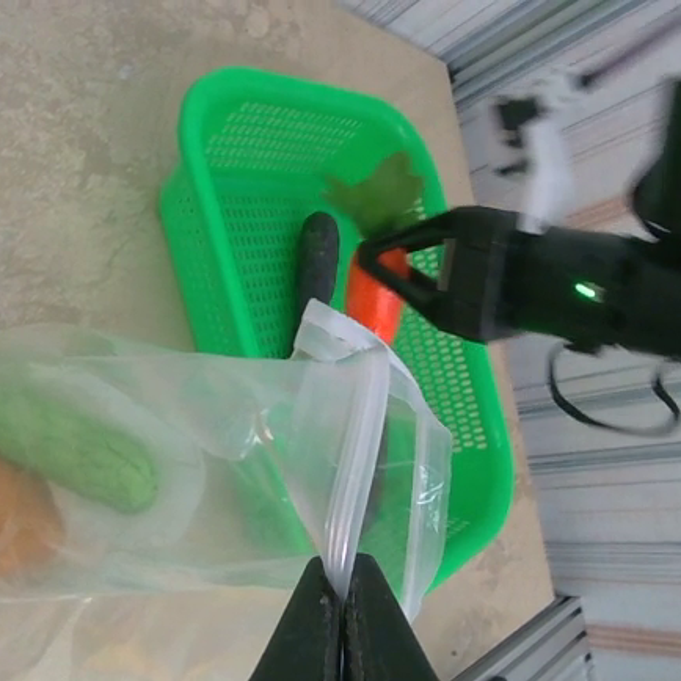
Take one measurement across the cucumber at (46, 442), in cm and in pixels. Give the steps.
True size ≈ 4.0 cm
Endpoints: (33, 469), (66, 403)
Apparent size = √((66 - 33)² + (469 - 403)²) = 74 px
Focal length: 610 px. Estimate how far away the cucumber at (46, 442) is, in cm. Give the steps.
Distance from the camera = focal length × true size / apparent size = 610 × 4.0 / 74 = 33.0 cm
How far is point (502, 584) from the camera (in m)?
0.67
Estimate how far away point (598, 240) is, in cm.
29.2
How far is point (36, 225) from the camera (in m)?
0.38
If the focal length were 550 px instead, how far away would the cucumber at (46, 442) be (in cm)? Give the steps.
Distance from the camera = focal length × true size / apparent size = 550 × 4.0 / 74 = 29.7 cm
